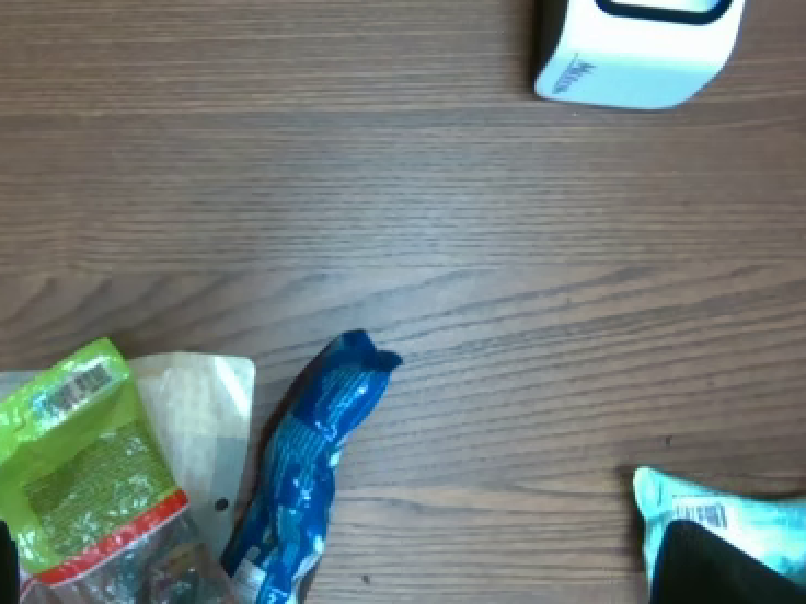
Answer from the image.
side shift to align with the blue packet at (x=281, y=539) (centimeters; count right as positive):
-2.1
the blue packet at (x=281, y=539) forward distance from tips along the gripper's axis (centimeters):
19.3
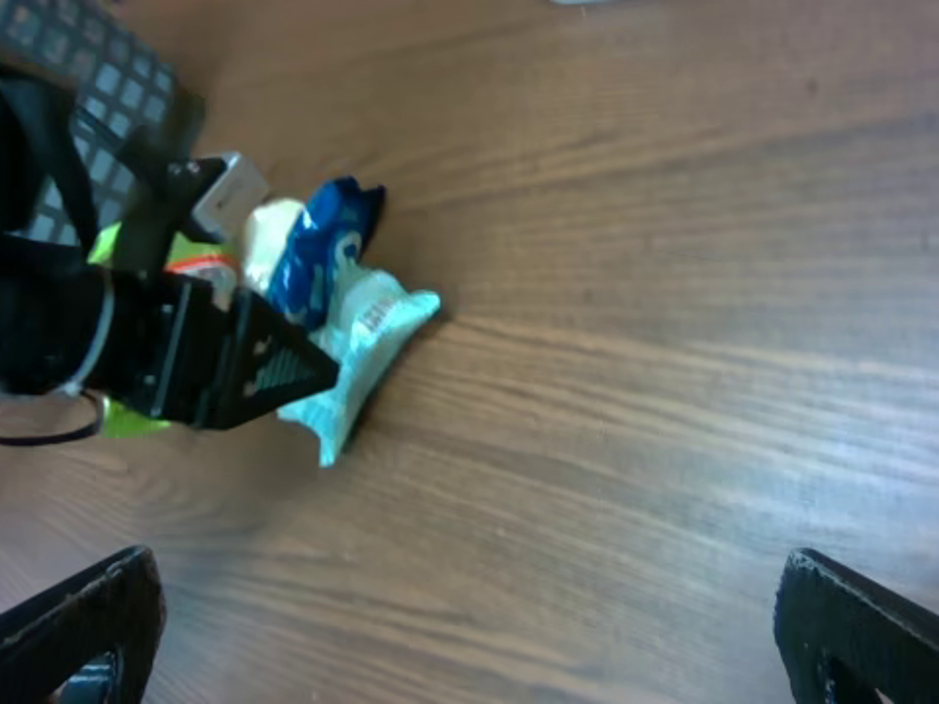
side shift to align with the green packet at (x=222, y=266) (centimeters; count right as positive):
-18.2
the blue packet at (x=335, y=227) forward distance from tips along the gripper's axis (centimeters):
35.7
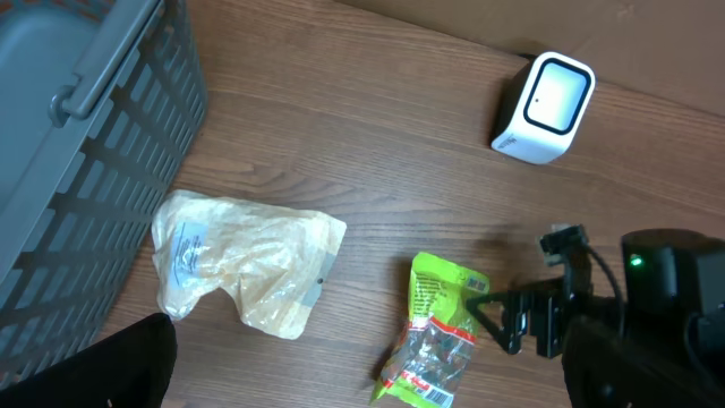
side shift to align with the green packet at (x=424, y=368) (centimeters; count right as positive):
6.9
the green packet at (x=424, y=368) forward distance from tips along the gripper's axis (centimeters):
22.7
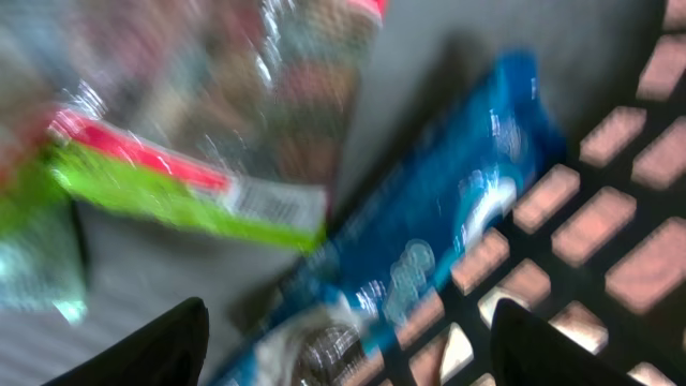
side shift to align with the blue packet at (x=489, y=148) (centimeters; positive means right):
4.8
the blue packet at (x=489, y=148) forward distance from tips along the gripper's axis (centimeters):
3.8
